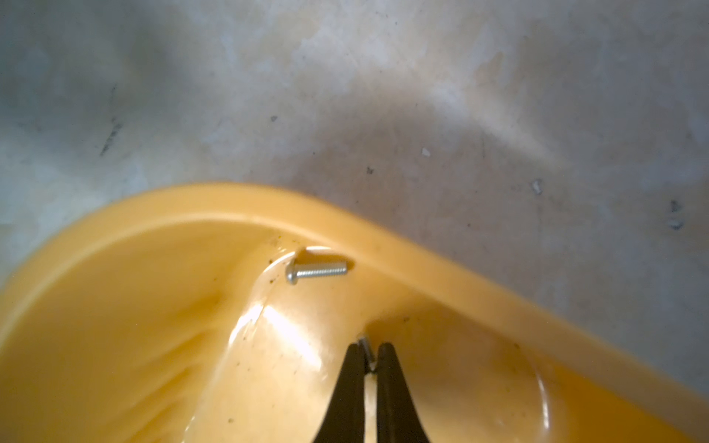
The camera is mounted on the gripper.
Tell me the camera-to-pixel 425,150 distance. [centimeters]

10.1 cm

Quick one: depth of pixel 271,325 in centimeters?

10.2 cm

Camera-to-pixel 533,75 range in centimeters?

9.8 cm

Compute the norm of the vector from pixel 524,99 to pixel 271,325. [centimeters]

13.3 cm

